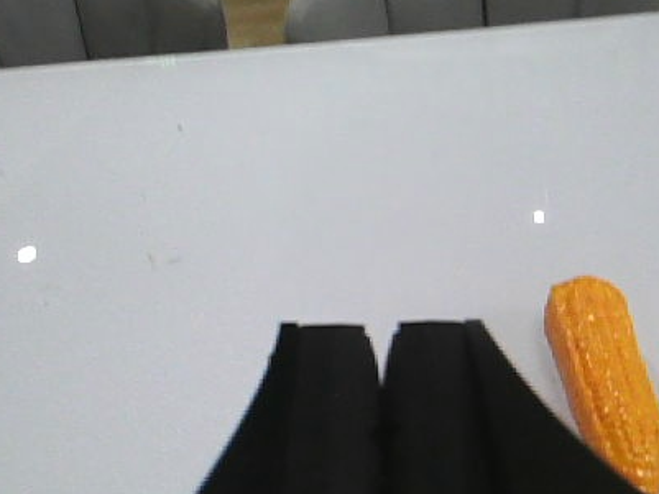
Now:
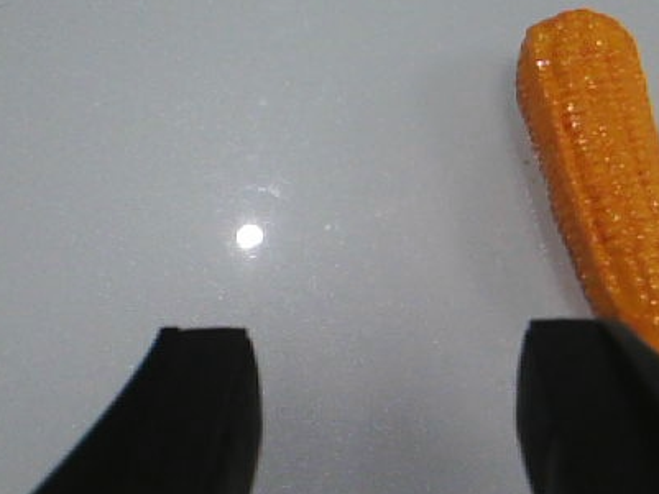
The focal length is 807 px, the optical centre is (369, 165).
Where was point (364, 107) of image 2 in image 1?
hidden
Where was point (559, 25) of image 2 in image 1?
[571, 284]
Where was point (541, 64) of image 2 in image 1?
[559, 308]
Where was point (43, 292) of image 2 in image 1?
[203, 456]
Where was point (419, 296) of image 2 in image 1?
hidden
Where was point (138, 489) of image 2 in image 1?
on the gripper
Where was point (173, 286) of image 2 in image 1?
hidden
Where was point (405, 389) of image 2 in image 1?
out of view
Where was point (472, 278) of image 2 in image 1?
hidden
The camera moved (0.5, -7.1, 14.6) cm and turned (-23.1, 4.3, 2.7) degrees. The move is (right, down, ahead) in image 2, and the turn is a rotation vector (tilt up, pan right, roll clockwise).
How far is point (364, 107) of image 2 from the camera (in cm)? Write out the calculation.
In image 1: hidden, so can't triangulate
Estimated depth ≈ 35.0 cm
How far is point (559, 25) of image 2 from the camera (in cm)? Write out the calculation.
In image 1: (571, 284)
Lens distortion: small
Corrected for the turn = (571, 284) rotated by (23.1, -4.3, -2.7) degrees = (509, -55)
Disparity in y = -55 − 25 = -80 px
Pixels from centre = -55 − 165 = -220 px
Depth = (focal length × move down − pixels from centre × move ahead) ÷ disparity = (807 × (-7.1) − (-220) × 14.6) ÷ (-80) = (-5729.7 − (-3212)) ÷ (-80) = -2517.7 ÷ (-80) = 31.5 cm
